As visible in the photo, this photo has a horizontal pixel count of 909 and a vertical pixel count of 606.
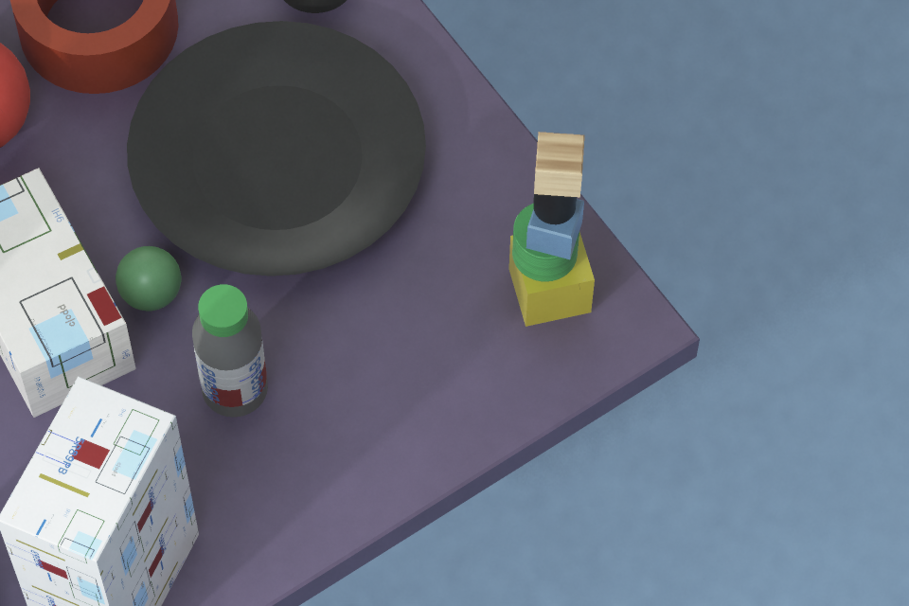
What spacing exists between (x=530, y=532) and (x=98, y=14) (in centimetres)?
78.8

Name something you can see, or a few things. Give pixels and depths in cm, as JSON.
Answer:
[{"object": "box", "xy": [52, 301], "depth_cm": 169.9}, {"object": "plate", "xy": [276, 148], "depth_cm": 182.7}]

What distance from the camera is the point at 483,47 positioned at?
2.724 metres

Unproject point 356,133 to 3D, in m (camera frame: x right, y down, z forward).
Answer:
(-0.067, -0.116, 1.833)

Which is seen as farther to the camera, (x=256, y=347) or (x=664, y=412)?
(x=664, y=412)

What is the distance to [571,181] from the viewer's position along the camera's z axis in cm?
163.0

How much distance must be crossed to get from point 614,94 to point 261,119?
2.999 ft

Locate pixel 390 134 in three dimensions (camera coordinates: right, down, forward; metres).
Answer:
(-0.044, -0.115, 1.823)

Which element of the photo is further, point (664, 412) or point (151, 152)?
point (664, 412)

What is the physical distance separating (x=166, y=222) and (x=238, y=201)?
0.176ft

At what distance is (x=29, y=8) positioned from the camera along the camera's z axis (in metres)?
1.827

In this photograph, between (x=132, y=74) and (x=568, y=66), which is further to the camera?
(x=568, y=66)

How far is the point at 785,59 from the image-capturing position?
2720 mm

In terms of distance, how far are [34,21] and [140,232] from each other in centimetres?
16.4

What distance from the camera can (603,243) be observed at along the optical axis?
1.798 metres

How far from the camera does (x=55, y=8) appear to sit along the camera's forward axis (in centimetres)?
188.5

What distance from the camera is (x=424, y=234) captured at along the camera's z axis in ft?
5.906

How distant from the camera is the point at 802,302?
2.587 metres
